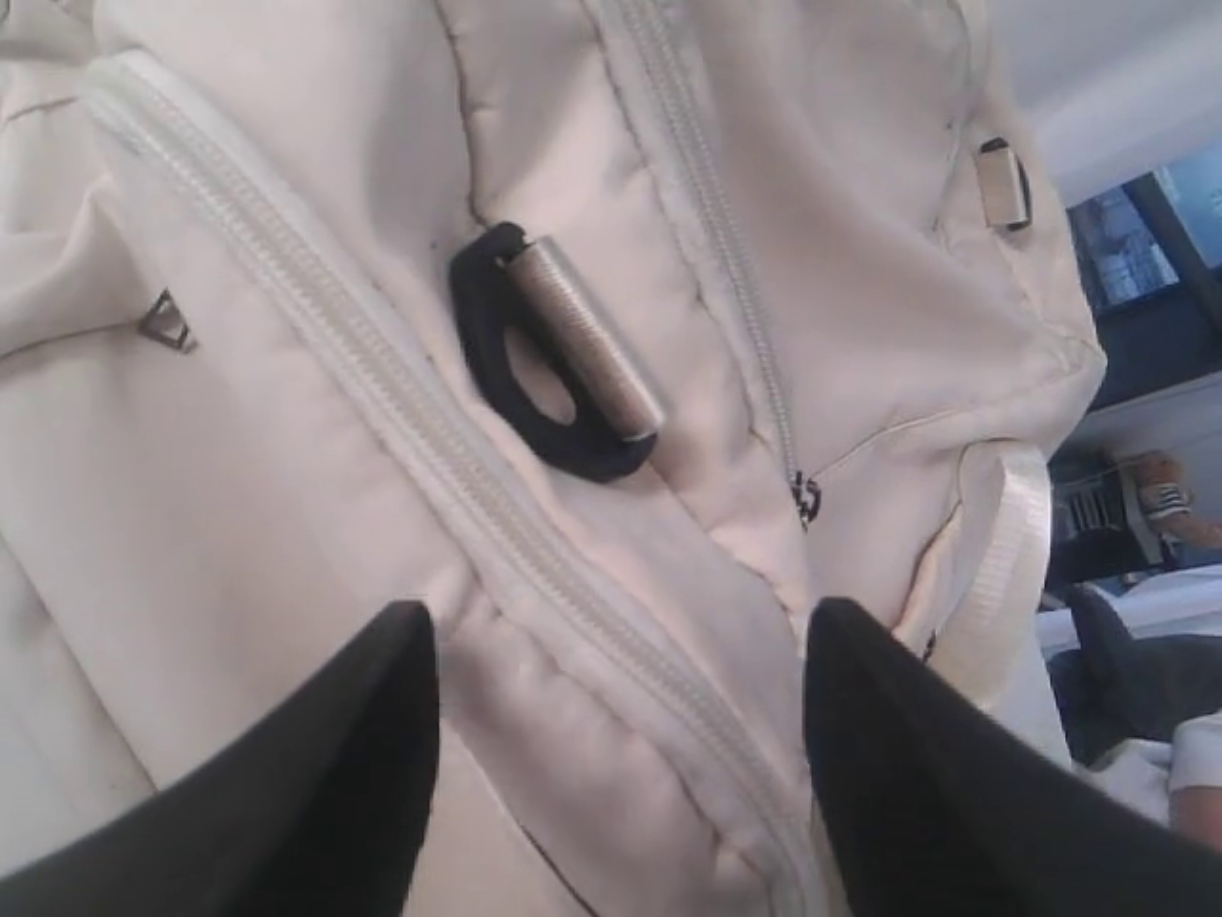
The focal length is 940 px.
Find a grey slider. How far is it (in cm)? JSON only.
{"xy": [587, 335], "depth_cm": 16.9}
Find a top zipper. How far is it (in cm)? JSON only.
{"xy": [340, 316], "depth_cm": 13.5}
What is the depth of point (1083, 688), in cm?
101.9
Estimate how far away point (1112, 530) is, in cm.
214.9
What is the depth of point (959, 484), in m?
0.413
